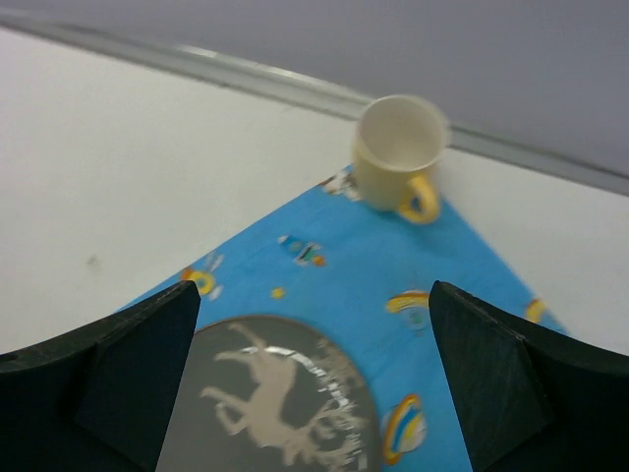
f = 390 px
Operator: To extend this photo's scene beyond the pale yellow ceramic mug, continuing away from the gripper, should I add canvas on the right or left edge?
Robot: right
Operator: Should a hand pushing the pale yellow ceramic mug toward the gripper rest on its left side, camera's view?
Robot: no
